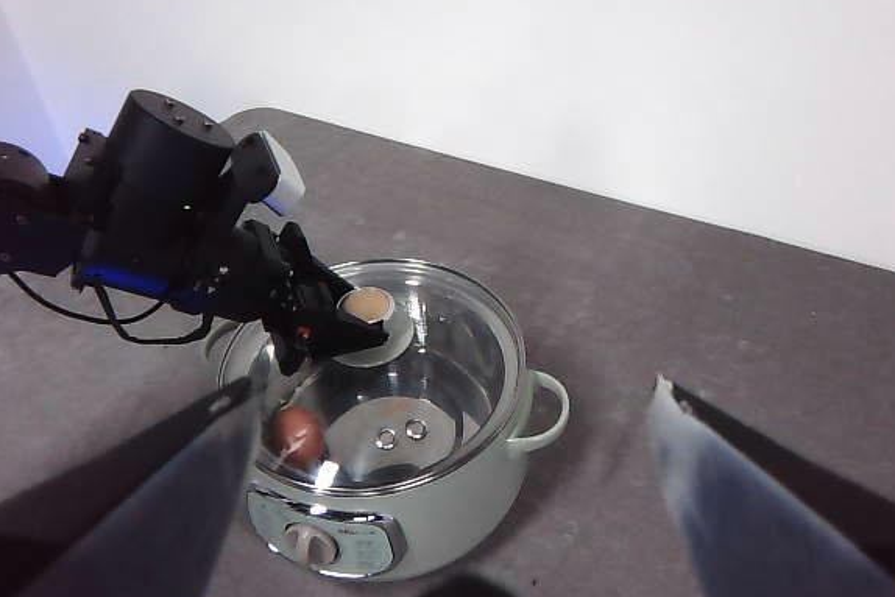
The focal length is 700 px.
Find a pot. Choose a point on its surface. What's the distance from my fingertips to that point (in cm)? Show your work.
Where the fingertips would meet: pixel (454, 395), depth: about 13.4 cm
Pot: pixel (443, 519), depth: about 49.6 cm
Forward = object depth - fingertip depth = 49.6 - 13.4 = 36.2 cm
Right of the fingertips: about -0.8 cm
Down from the fingertips: about 15.8 cm
Straight-line distance = sqrt(forward^2 + right^2 + down^2) = sqrt(36.2^2 + (-0.8)^2 + 15.8^2) = 39.5 cm
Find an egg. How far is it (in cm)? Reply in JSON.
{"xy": [300, 430], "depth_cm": 58.6}
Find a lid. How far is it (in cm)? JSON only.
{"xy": [451, 340], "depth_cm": 62.3}
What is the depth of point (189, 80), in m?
1.239
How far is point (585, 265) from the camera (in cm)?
83.3
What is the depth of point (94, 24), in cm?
128.1
